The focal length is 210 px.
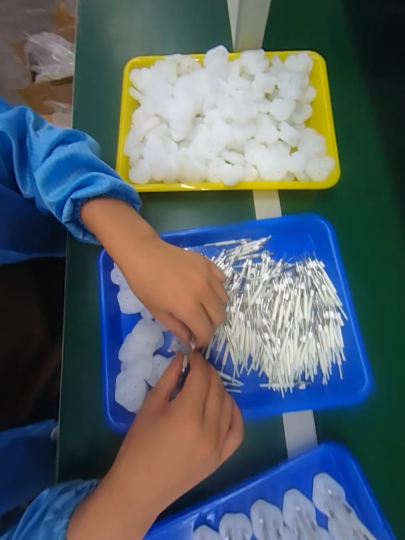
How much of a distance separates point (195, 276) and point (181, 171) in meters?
0.180

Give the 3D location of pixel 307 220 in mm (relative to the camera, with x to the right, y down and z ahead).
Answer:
(148, -69, 303)

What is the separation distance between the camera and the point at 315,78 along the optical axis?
364 mm

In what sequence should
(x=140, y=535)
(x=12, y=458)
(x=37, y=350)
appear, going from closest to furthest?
(x=140, y=535) < (x=12, y=458) < (x=37, y=350)

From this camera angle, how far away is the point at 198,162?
1.059 feet

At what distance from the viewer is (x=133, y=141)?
0.321 meters

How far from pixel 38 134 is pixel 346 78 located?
43.71 inches

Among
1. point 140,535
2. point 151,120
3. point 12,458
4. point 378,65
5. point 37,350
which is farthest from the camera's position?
point 378,65

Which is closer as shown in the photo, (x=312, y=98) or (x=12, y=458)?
(x=12, y=458)

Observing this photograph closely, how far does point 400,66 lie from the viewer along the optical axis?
704mm

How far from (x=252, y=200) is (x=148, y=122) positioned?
20.2 centimetres

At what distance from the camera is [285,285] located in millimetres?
273

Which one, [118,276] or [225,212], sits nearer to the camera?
[118,276]

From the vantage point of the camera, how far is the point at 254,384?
0.279m

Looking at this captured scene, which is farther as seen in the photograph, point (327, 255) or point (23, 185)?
point (327, 255)

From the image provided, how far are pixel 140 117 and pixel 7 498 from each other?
510 millimetres

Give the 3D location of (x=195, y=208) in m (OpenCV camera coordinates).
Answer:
(-0.012, -0.100, 0.348)

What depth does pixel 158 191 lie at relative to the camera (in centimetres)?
31.9

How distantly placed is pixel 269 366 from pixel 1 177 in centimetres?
38.7

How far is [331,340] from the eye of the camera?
0.887ft

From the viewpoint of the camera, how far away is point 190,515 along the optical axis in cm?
23.5

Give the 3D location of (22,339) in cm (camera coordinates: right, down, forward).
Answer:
(-23.4, 9.2, 27.1)

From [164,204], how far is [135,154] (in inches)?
3.21
